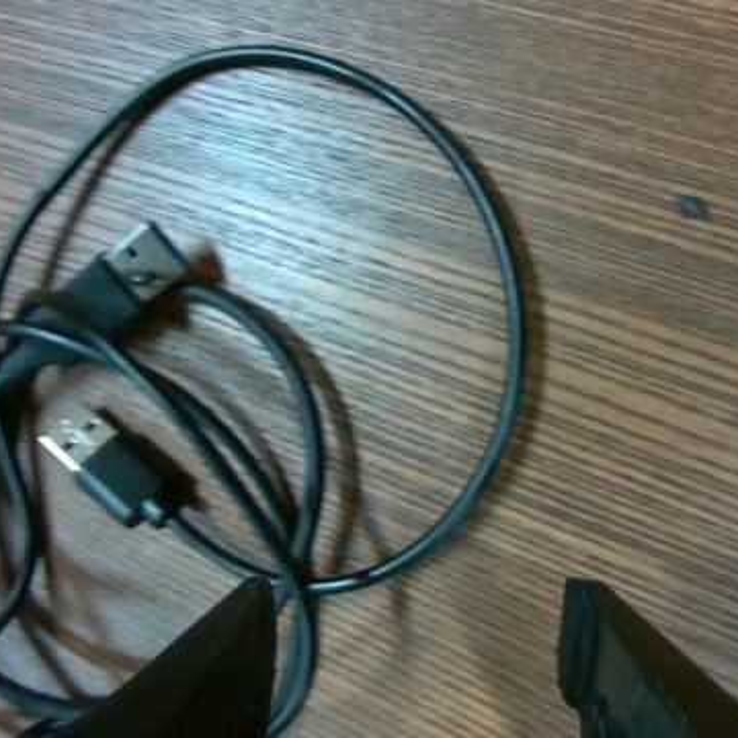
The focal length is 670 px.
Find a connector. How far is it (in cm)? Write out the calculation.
Pixel: (87, 443)
Opposite edges: (90, 492), (133, 445)
Span in the image = sqrt((133 - 90)^2 + (492 - 445)^2) = 64 px
True span: about 1.3 cm
Distance = focal length * true span / span in the image = 670 * 1.3 / 64 = 13.6 cm
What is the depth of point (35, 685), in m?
0.159
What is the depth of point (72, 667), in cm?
15.5
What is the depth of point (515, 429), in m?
0.126
